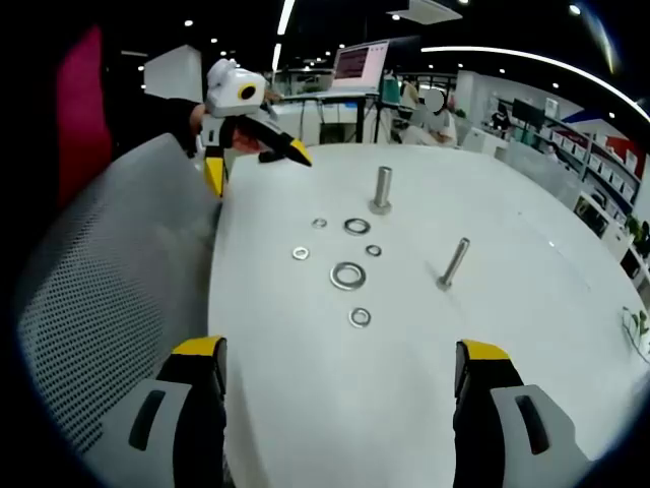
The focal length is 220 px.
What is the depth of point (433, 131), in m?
1.894
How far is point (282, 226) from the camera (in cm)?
27.7
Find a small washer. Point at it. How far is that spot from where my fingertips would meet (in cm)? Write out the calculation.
Where the fingertips would meet: pixel (339, 347), depth ≈ 12.5 cm
Small washer: pixel (355, 226), depth ≈ 28.0 cm
Ahead = object depth − fingertip depth = 28.0 − 12.5 = 15.5 cm
Right of the fingertips ≈ 2.6 cm
Down from the fingertips ≈ -9.1 cm
Total distance = √(ahead² + right² + down²) = √(15.5² + 2.6² + (-9.1)²) = 18.2 cm
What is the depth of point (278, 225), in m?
0.280
